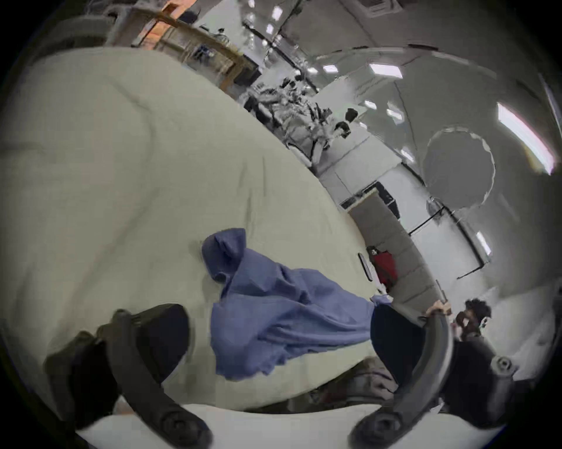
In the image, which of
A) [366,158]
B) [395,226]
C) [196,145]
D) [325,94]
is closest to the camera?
[196,145]

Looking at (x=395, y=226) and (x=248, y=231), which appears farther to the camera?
(x=395, y=226)

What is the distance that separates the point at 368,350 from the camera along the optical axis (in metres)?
0.298

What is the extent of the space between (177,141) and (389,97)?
8676 mm

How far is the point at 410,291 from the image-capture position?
2.684 ft

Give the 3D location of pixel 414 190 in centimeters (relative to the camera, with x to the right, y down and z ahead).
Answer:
(604.7, -159.1, 588.5)

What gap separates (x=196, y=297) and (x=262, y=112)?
380.9cm

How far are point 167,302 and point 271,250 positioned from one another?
0.540ft

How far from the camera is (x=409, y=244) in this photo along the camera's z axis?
96.9 cm

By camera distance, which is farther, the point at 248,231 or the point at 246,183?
the point at 246,183

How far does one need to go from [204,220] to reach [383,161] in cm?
341.3

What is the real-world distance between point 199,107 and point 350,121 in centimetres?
271.8

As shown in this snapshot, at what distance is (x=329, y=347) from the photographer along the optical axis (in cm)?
20.1

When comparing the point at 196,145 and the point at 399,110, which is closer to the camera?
the point at 196,145

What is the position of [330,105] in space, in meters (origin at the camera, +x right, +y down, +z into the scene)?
(1.753, -4.225, 4.690)

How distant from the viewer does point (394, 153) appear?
2503 millimetres

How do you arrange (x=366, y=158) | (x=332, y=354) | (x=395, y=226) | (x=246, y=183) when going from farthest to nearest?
(x=366, y=158) > (x=395, y=226) > (x=246, y=183) > (x=332, y=354)

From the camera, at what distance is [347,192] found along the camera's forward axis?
3.002 meters

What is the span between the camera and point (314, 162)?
2.703 metres

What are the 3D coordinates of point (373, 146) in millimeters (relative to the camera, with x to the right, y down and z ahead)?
(1917, -1644, 2875)

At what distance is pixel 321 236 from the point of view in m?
0.482

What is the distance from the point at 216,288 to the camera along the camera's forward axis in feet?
0.466

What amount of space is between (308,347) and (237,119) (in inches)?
28.26
